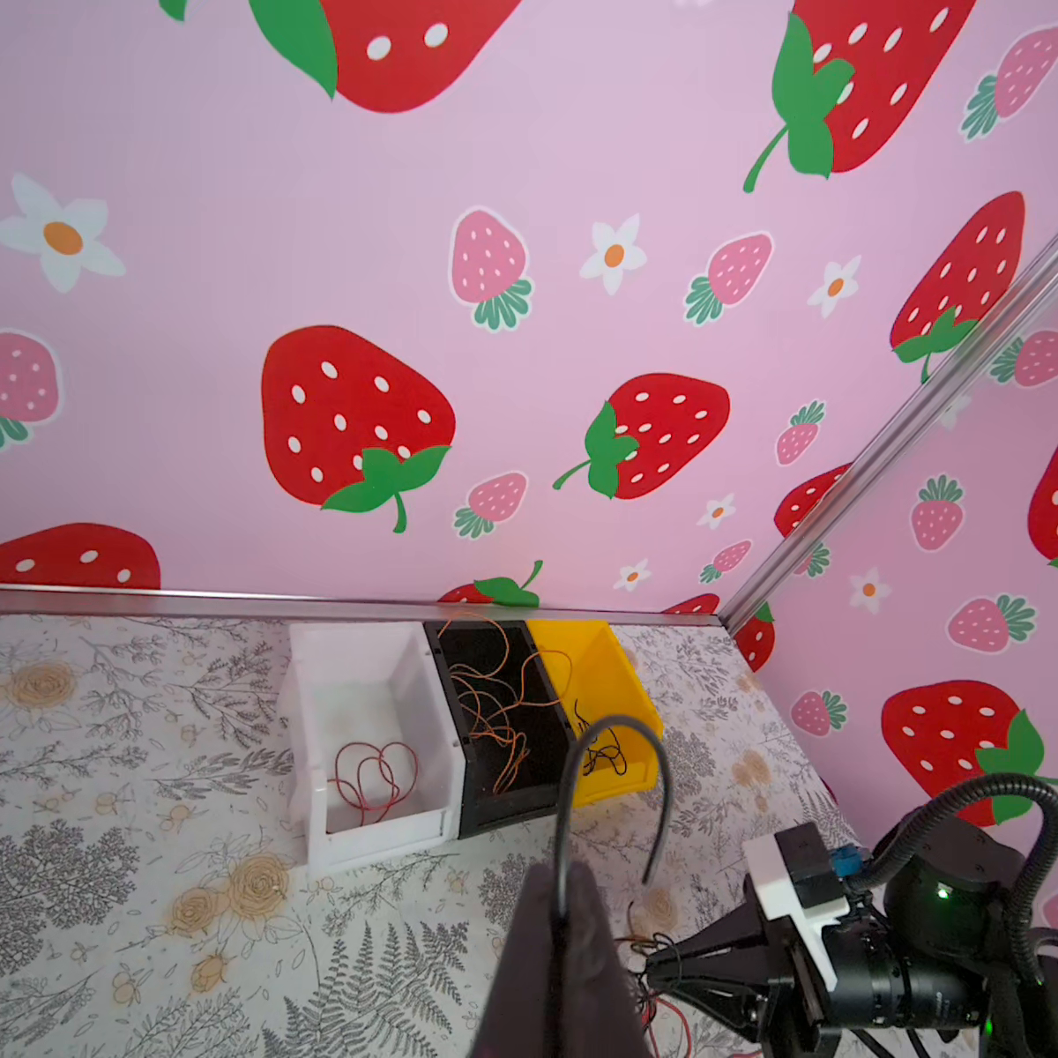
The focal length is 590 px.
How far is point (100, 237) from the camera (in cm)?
37.5
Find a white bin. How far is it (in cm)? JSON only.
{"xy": [359, 692], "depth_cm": 58.4}
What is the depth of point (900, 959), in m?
0.365
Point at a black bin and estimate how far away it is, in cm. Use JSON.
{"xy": [465, 644], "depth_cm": 61.0}
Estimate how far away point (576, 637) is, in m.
0.703
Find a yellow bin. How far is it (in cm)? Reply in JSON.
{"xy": [599, 692], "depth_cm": 71.0}
